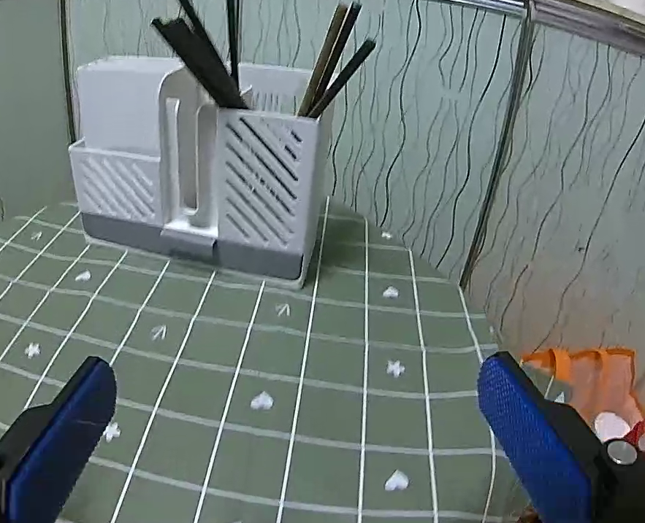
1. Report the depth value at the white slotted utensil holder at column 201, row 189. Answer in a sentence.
In this image, the depth of the white slotted utensil holder at column 201, row 189 is roughly 371mm.
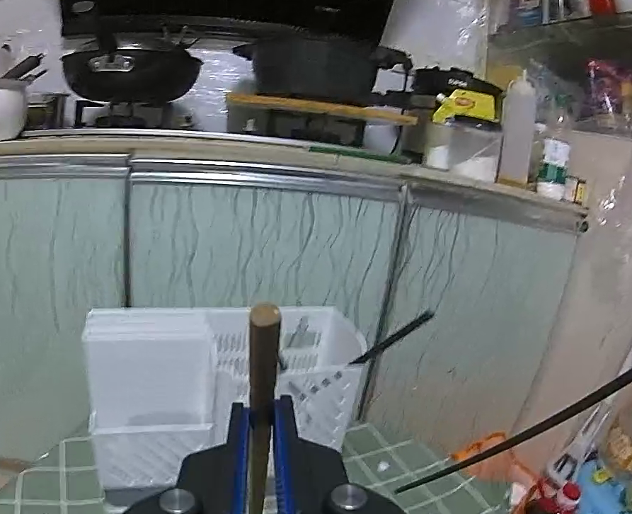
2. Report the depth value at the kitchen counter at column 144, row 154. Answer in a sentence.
In this image, the depth of the kitchen counter at column 144, row 154 is roughly 620mm.
